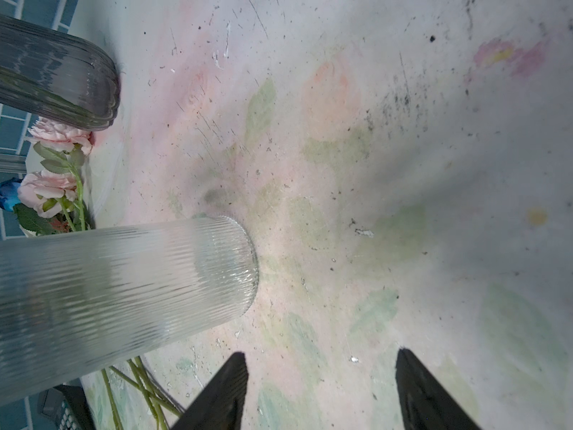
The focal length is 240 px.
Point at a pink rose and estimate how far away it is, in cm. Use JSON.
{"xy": [43, 185], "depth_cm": 36.6}
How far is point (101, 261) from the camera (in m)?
0.135
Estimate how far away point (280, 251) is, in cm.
18.8
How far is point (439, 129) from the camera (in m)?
0.128
